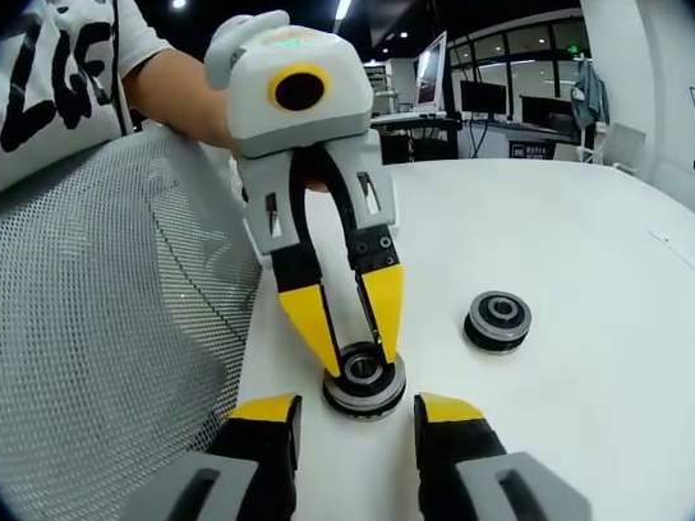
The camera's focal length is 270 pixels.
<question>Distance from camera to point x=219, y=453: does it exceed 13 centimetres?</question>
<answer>nope</answer>
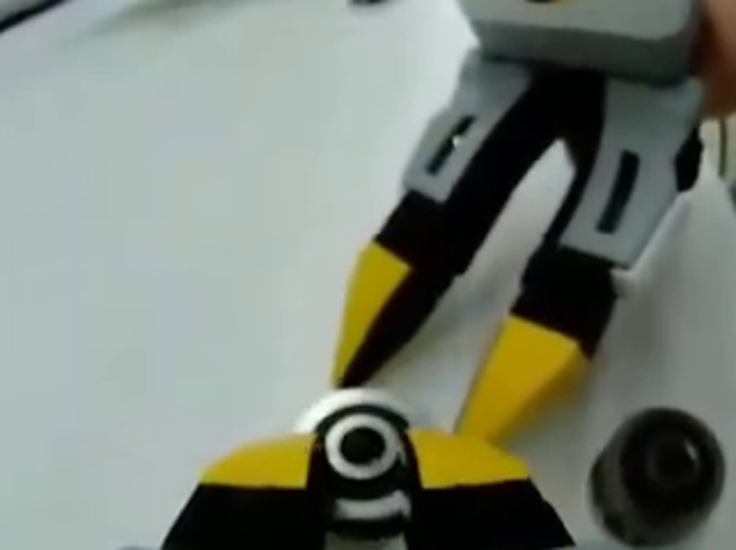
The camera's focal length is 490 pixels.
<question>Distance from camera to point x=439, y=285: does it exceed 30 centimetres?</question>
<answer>nope</answer>
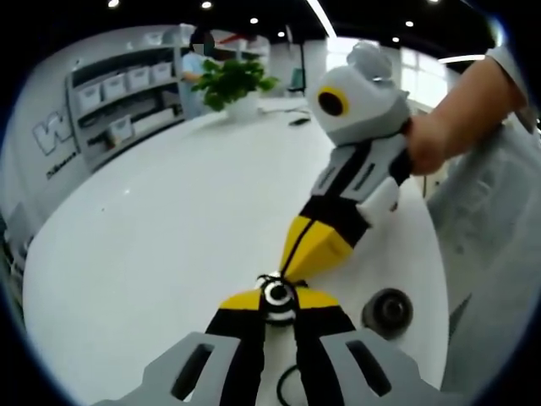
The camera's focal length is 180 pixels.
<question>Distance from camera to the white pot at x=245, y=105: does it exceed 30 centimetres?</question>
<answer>yep</answer>
